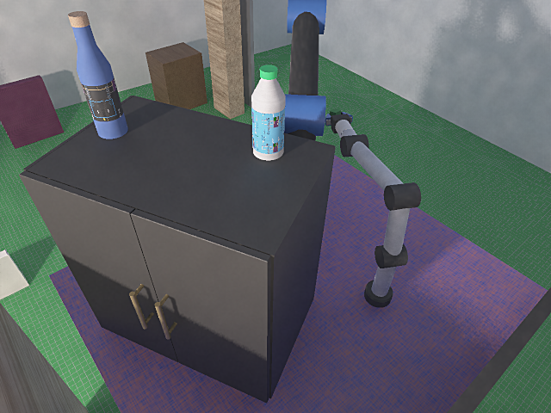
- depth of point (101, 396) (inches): 69.7
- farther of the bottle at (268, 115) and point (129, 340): point (129, 340)
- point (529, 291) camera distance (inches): 47.4
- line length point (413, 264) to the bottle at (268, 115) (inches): 31.7
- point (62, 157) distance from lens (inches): 30.2
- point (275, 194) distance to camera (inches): 27.4
